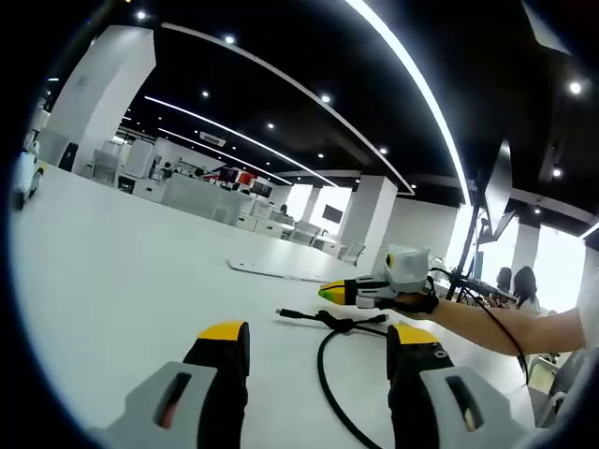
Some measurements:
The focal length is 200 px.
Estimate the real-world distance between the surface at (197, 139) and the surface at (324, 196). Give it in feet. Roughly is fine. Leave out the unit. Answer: 14
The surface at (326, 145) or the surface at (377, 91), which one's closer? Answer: surface at (377, 91)
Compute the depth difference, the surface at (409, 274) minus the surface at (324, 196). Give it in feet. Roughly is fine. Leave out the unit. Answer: -18
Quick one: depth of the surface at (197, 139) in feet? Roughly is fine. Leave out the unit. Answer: 16
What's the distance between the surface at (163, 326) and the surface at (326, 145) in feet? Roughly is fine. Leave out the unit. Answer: 15
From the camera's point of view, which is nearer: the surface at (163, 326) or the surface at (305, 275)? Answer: surface at (163, 326)
